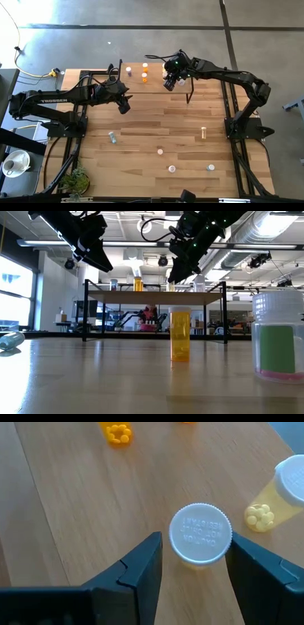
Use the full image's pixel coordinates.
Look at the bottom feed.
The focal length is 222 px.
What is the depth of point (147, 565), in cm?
7.0
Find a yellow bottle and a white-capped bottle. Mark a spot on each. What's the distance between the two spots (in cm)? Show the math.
Yellow bottle: pixel (291, 492), depth ≈ 10.0 cm
White-capped bottle: pixel (200, 533), depth ≈ 9.1 cm
Offset across the image ≈ 4.6 cm
Depth offset = 10.0 - 9.1 = 0.9 cm
Straight-line distance = √(offset across the image² + depth offset²) = √(4.6² + 0.9²) = 4.7 cm
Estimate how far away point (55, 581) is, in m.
0.27
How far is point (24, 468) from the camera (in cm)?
33.0
